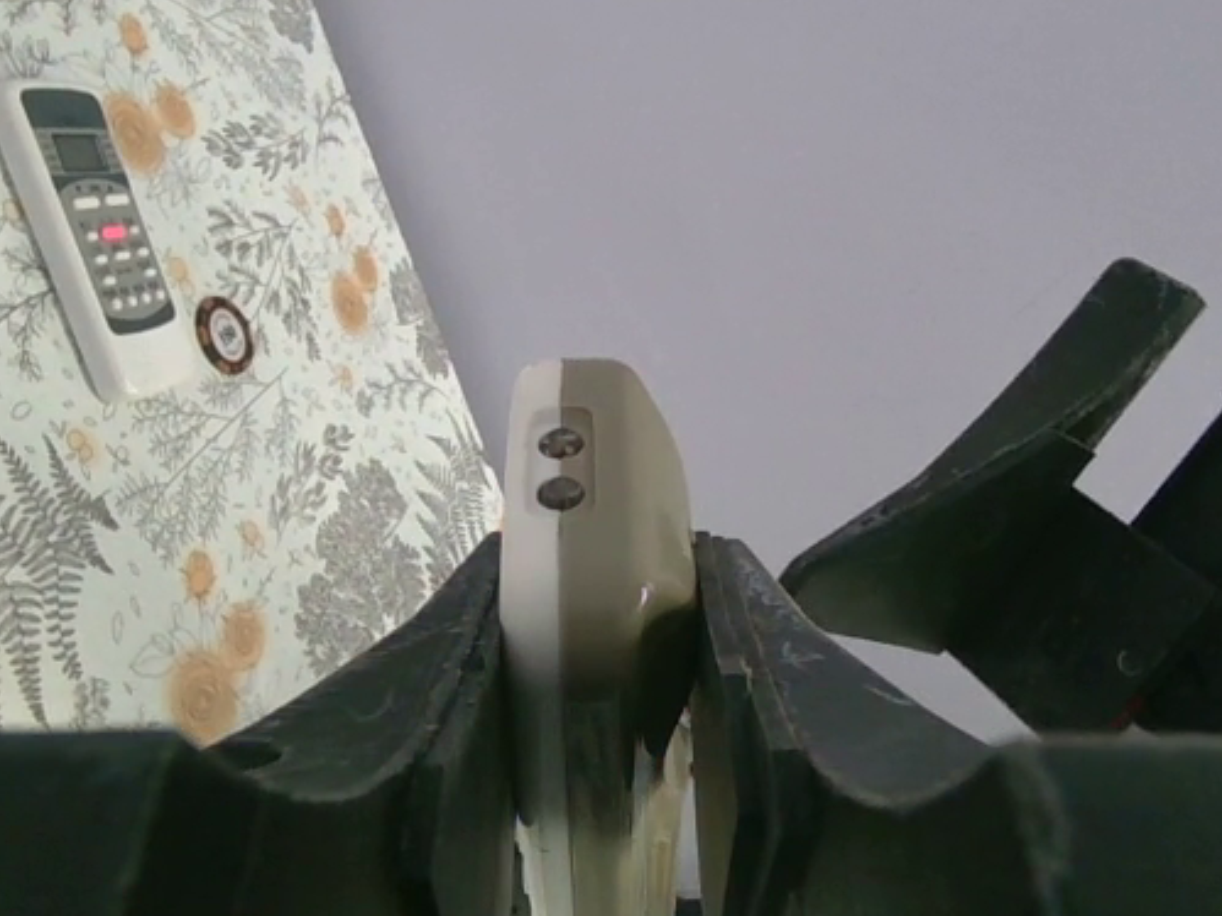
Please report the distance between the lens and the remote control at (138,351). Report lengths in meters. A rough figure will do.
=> 0.44 m.
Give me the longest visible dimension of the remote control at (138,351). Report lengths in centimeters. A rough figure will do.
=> 13 cm or so.
